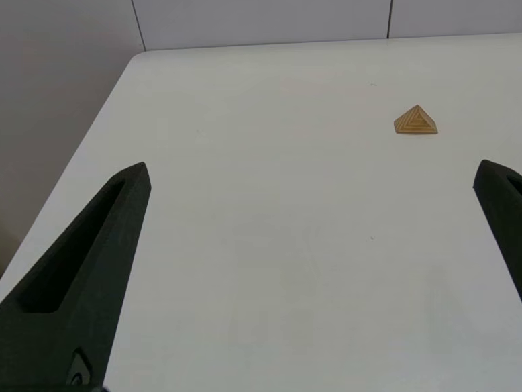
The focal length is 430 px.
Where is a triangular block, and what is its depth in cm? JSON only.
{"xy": [412, 123], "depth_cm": 49.9}
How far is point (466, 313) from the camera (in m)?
0.323
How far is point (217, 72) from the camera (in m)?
0.636
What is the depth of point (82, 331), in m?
0.074
